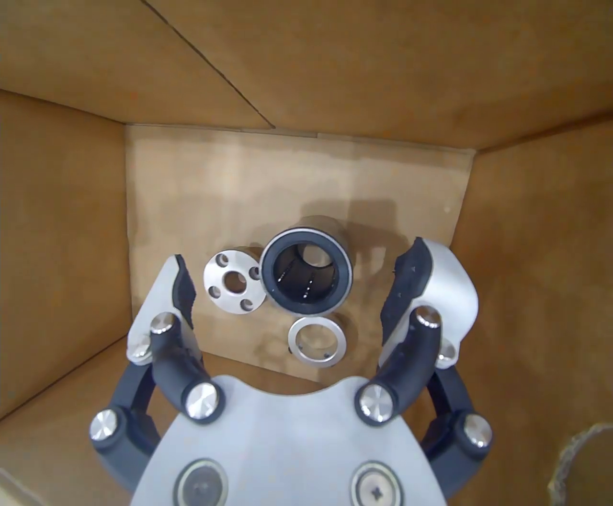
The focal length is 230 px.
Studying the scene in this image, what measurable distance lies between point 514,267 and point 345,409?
0.346ft

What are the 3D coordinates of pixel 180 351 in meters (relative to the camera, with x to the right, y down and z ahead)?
(-0.037, 0.034, 0.071)

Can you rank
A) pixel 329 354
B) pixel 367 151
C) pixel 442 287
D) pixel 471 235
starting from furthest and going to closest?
1. pixel 329 354
2. pixel 367 151
3. pixel 471 235
4. pixel 442 287

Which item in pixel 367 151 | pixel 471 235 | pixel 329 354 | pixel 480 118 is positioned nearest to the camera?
pixel 480 118

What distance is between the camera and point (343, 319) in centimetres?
19.6

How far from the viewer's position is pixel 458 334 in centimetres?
7.2

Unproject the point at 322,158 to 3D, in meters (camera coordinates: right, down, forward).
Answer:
(0.019, -0.065, 0.172)

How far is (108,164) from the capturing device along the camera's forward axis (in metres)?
0.194

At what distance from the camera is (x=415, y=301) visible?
77 millimetres

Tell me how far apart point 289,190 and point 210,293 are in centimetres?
11.0

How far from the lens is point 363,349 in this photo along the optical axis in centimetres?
19.8

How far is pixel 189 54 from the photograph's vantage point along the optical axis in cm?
8.2

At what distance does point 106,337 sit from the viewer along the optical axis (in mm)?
217

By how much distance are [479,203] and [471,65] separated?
0.097m

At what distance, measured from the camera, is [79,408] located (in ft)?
0.514

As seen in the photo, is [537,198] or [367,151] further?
[367,151]

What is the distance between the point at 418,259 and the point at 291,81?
9.2 cm

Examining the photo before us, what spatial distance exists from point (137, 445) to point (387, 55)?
0.135 metres

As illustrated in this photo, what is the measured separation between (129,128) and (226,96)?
0.464ft

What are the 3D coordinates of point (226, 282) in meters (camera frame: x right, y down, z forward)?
(-0.059, 0.032, 0.193)

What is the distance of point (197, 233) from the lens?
208mm

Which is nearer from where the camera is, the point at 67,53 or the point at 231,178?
the point at 67,53

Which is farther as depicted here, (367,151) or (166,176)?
(166,176)
